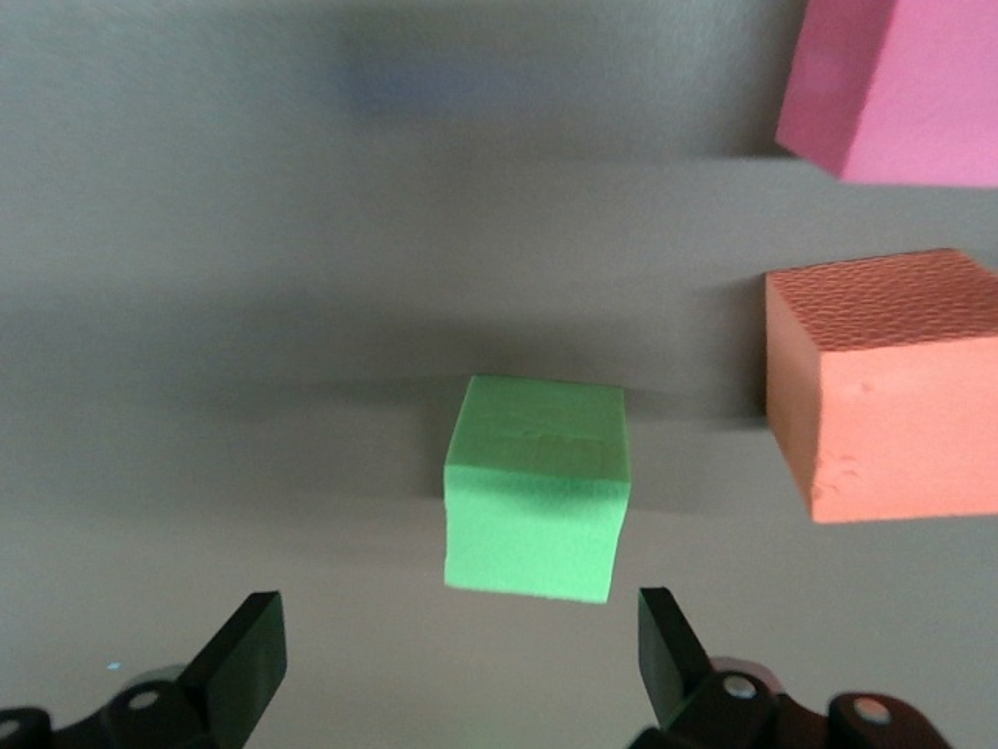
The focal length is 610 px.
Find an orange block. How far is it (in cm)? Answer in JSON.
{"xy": [881, 344], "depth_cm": 16.0}
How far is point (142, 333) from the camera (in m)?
0.249
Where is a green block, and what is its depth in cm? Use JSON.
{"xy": [538, 467], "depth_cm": 19.5}
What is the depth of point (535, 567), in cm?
21.4
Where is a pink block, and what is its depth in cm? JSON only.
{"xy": [892, 89], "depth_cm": 12.7}
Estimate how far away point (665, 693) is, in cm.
12.4
